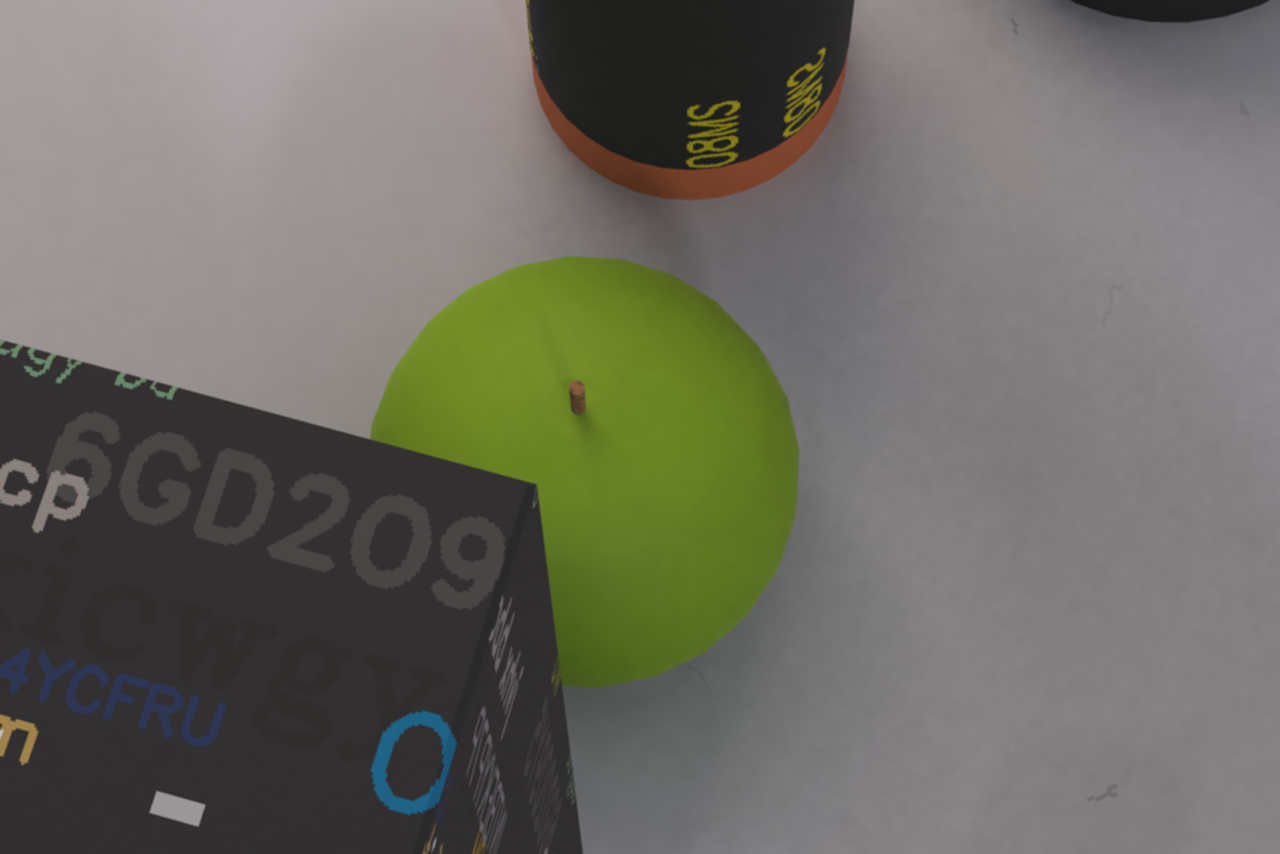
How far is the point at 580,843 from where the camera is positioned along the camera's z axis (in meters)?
0.462

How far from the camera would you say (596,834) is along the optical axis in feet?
1.963

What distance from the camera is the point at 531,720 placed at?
1.169 feet

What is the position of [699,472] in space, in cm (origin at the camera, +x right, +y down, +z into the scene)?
(1.0, 0.8, 55.2)

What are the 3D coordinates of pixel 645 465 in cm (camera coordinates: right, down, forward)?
(0.1, 0.6, 54.9)

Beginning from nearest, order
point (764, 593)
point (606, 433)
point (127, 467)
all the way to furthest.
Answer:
point (127, 467) → point (606, 433) → point (764, 593)

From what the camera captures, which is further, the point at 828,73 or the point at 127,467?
the point at 828,73

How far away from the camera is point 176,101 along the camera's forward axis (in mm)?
645

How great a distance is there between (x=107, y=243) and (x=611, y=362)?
0.130 m

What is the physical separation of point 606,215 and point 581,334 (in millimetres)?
85

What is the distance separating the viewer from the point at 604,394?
1.807 ft

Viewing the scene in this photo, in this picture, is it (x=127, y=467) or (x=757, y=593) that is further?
(x=757, y=593)

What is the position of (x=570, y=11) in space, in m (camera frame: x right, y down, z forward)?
(-0.012, -0.073, 0.578)

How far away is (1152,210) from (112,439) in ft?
1.190

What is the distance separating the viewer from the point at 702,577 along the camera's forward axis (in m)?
0.557

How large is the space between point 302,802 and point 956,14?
383 mm

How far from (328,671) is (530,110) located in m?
0.354

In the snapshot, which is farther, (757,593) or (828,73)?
(828,73)

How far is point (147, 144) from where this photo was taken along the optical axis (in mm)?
642

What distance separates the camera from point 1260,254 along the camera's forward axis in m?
0.633

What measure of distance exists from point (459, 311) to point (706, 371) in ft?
0.147

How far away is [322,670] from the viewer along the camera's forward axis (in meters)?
0.300

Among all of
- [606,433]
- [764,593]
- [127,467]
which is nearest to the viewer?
[127,467]
